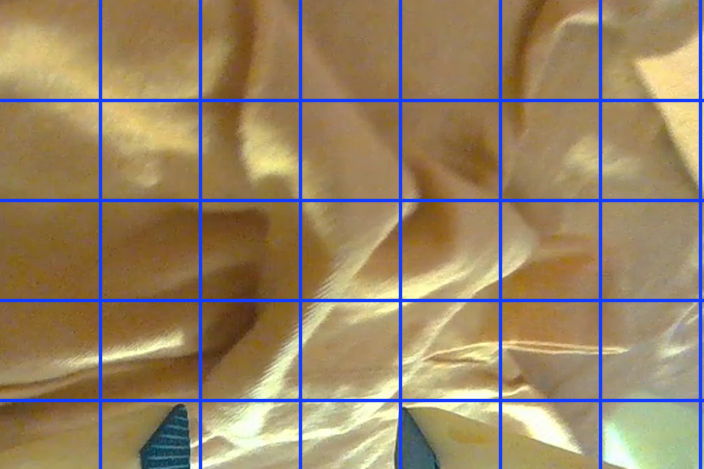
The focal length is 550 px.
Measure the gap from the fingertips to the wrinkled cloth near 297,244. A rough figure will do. About 3 centimetres
